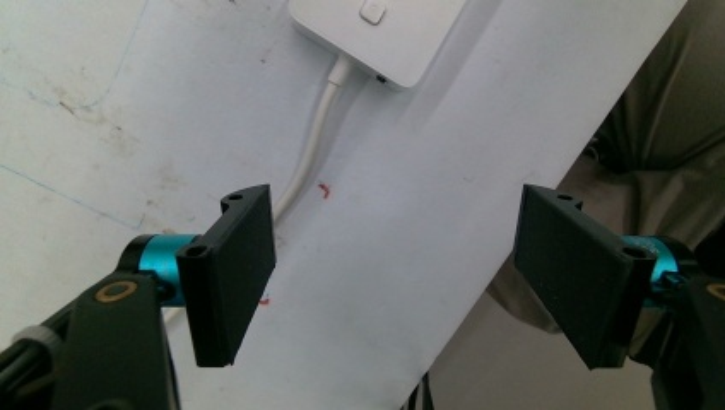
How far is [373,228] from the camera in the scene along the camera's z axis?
26.9 centimetres

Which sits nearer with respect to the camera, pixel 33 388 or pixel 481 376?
pixel 33 388

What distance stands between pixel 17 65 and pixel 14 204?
91mm

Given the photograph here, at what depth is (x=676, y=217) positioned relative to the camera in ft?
1.396

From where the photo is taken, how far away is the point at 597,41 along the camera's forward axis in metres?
0.247

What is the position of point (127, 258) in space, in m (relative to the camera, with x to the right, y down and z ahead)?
(-0.052, 0.012, 0.082)

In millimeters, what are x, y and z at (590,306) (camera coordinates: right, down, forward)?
(49, 22, 79)

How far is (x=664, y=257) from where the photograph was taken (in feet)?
0.262

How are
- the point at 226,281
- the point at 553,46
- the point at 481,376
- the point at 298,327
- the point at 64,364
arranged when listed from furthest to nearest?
the point at 481,376 > the point at 298,327 > the point at 553,46 > the point at 226,281 > the point at 64,364

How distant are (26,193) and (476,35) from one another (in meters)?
0.318

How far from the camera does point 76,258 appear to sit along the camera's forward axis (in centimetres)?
26.1

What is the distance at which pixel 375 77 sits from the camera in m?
0.233

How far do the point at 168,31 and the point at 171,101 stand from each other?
0.139 ft

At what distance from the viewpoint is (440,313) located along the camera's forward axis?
0.289m

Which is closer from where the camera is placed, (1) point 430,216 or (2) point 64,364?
(2) point 64,364

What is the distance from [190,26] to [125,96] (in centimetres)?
6.2

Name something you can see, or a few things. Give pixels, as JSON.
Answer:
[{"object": "cord", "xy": [312, 146]}]

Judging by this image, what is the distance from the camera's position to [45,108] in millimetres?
236
